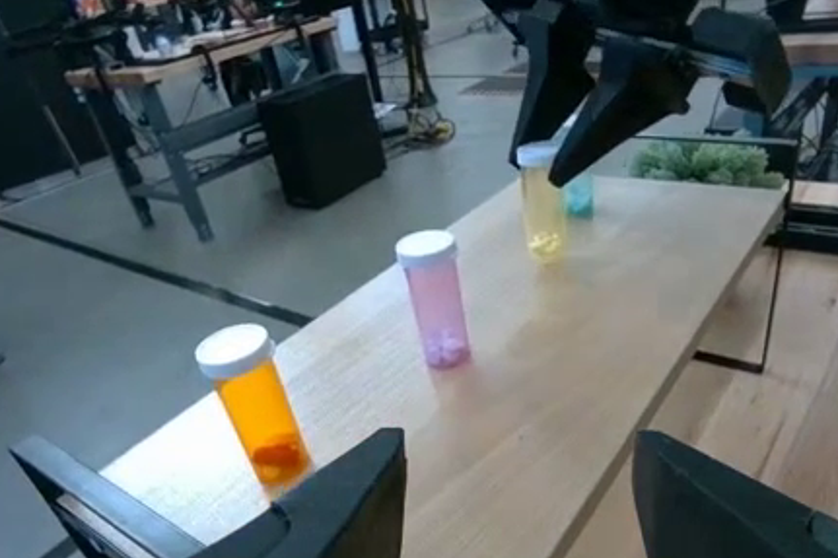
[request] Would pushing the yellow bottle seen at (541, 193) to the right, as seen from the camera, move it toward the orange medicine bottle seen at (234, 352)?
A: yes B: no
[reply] B
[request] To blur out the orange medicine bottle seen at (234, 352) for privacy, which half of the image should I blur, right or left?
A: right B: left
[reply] B
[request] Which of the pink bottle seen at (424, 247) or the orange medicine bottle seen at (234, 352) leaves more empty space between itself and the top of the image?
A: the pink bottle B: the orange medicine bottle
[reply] B
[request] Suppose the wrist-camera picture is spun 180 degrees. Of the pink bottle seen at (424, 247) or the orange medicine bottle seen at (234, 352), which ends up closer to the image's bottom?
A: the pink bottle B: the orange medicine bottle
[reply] A
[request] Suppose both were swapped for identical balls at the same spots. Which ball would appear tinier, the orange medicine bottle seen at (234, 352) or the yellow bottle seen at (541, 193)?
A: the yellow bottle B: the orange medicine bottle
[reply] A
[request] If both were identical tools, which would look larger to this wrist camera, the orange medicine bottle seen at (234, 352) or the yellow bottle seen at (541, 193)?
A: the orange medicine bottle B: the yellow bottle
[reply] A
